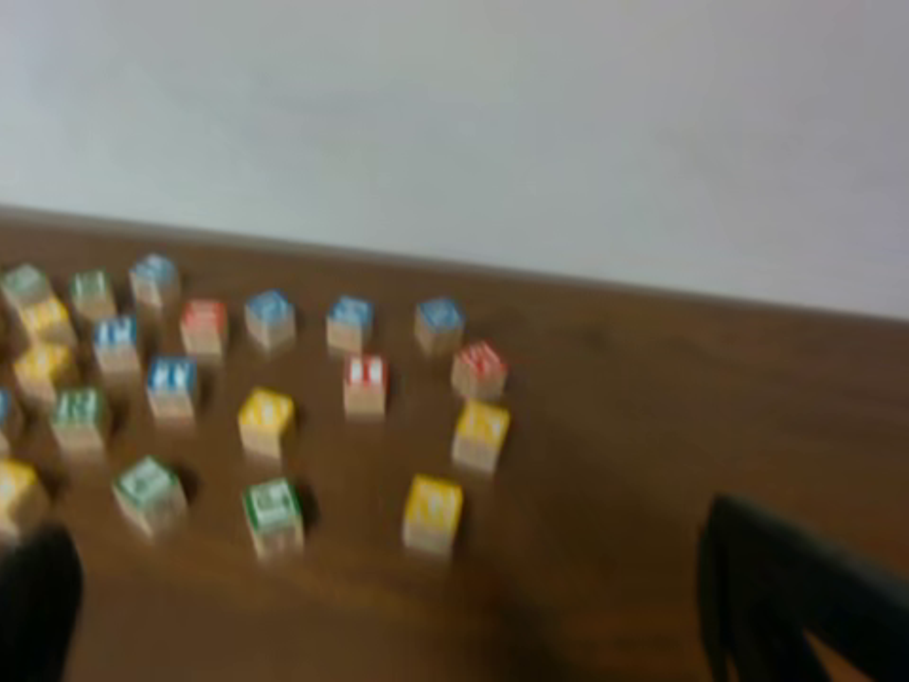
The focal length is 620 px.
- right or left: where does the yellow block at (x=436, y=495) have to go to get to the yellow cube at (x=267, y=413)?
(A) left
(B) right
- (A)
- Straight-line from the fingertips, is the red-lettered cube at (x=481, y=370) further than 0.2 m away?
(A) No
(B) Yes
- (B)
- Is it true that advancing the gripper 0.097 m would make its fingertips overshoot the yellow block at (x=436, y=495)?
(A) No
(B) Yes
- (A)
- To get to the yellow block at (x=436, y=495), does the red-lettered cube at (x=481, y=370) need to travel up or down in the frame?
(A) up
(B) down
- (B)
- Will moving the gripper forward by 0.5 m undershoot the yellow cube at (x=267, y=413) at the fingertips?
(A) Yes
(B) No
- (B)
